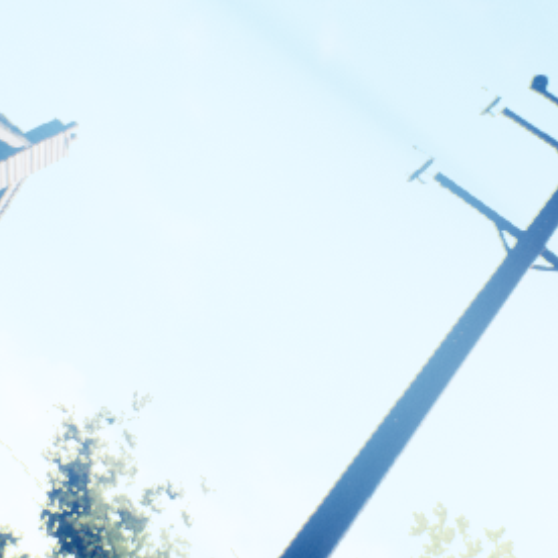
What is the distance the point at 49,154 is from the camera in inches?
699

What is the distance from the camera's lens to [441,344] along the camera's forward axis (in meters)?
4.79

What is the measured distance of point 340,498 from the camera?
3.83m

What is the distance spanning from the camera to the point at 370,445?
4.11m

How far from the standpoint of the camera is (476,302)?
513 centimetres

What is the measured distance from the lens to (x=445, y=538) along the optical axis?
6.15m

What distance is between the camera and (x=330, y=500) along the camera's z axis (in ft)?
12.6

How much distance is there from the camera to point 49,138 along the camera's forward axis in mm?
17329

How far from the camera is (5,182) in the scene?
16994 millimetres
